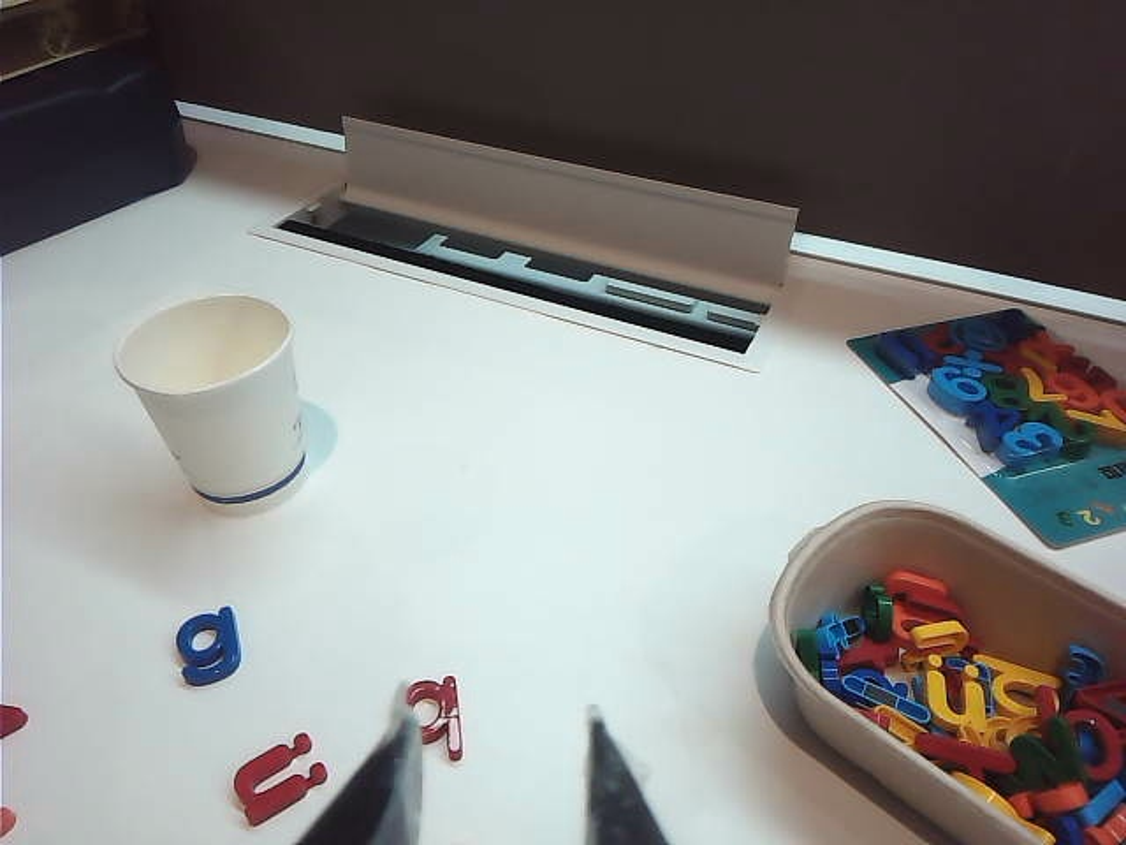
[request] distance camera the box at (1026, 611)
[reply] The depth is 31.2 centimetres.
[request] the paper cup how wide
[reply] Maybe 6.3 centimetres.
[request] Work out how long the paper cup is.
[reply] That's around 10.0 centimetres.
